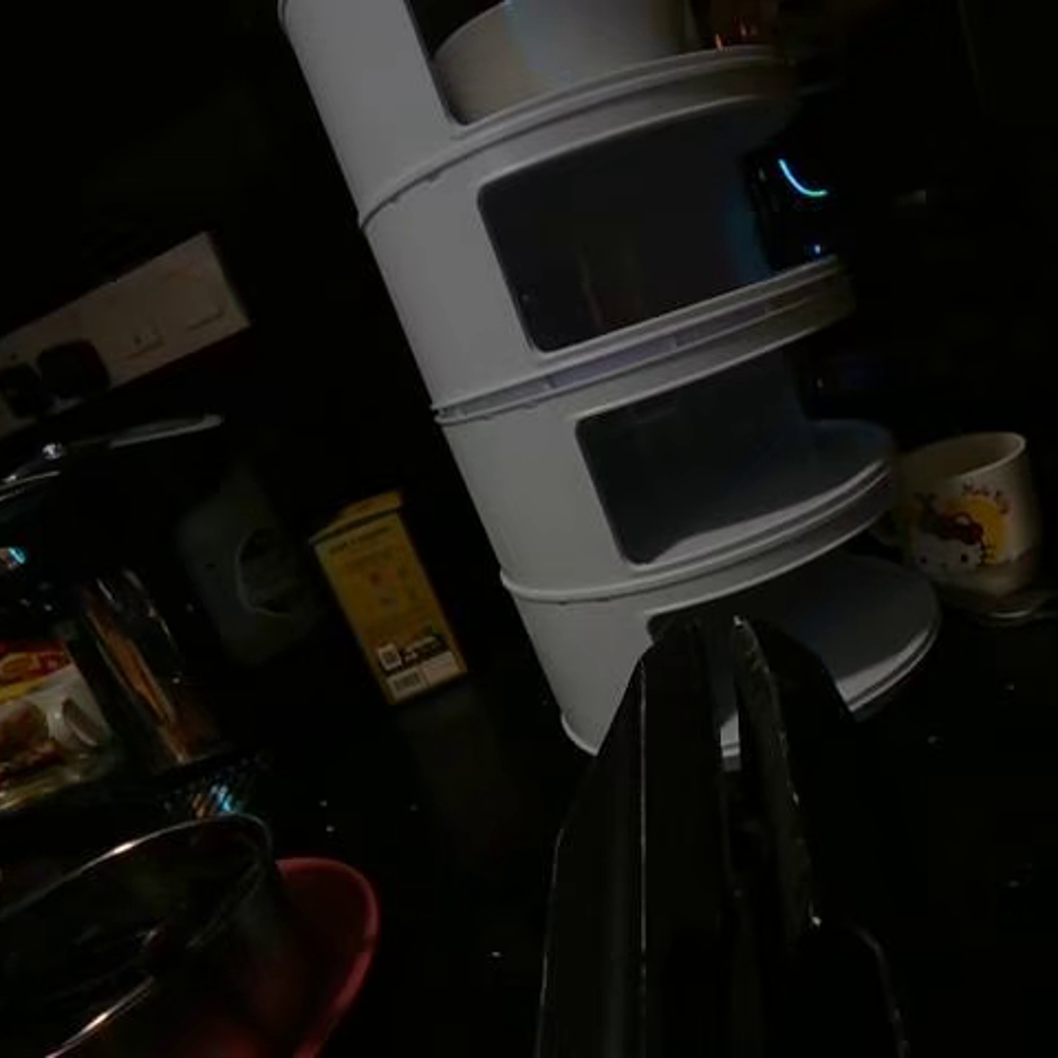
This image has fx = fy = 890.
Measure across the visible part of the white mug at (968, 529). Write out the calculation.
Actual size ≈ 9.8 cm
Opposite edges: (968, 435), (968, 589)
Size in pixels = 589 − 435 = 154 px
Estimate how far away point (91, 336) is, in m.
0.781
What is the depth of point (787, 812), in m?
0.071
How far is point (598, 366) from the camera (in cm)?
40.3
